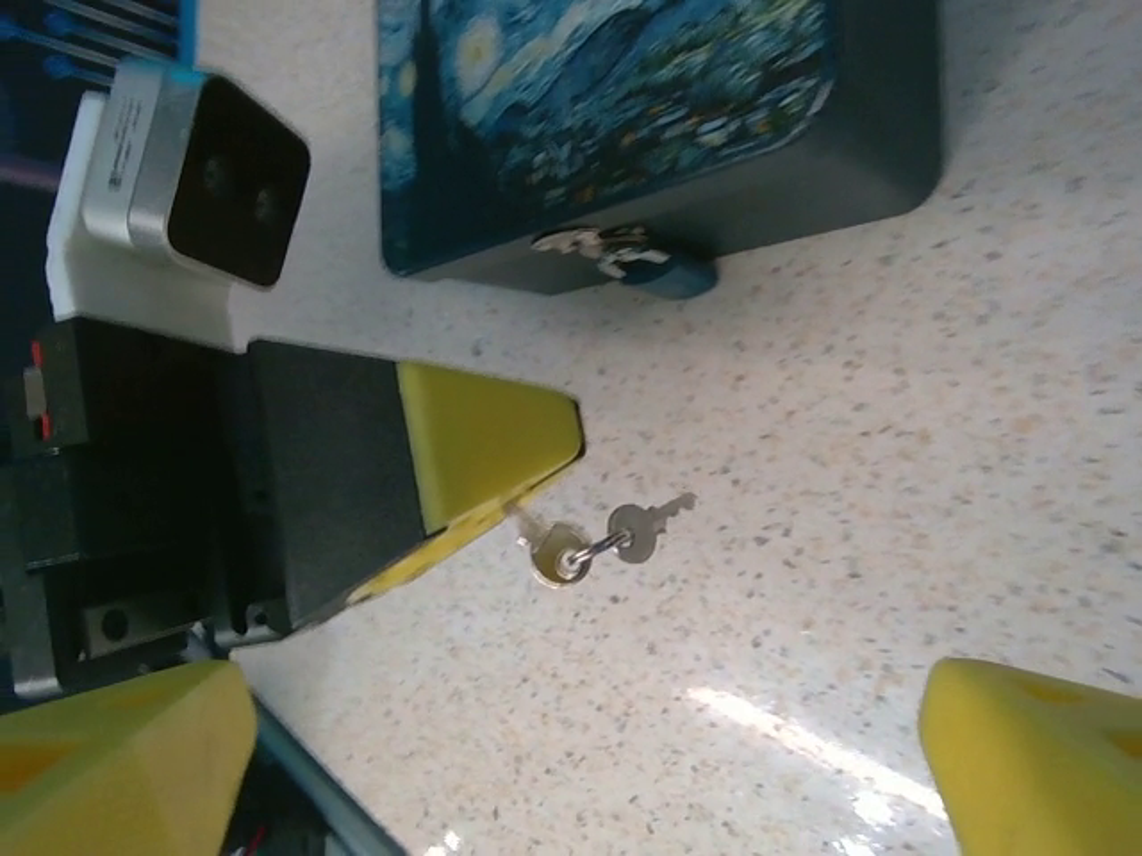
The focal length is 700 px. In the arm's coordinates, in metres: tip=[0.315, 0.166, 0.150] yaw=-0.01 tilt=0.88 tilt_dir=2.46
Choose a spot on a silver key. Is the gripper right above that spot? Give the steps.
Silver key: pixel (645, 525)
Spot straight below the gripper: (929, 569)
Offset right in the picture ≈ -0.101 m
Offset up in the picture ≈ 0.008 m
Picture right, in the arm's axes = (cos(yaw), sin(yaw)) = (cos(-0.01), sin(-0.01)) = (1.000, -0.010)
Picture up, in the arm's axes = (-sin(yaw), cos(yaw)) = (0.010, 1.000)
Move = offset right × picture right + offset up × picture up = -0.101 × (1.000, -0.010) + 0.008 × (0.010, 1.000) = (-0.101, 0.009) m
New position = tip + move = (0.315, 0.166) + (-0.101, 0.009) = (0.214, 0.175) m
Length of the move = √((-0.101)² + 0.009²) = 0.101 m
Lined up (within 0.02 m)? 0.101 ≥ 0.02, so no
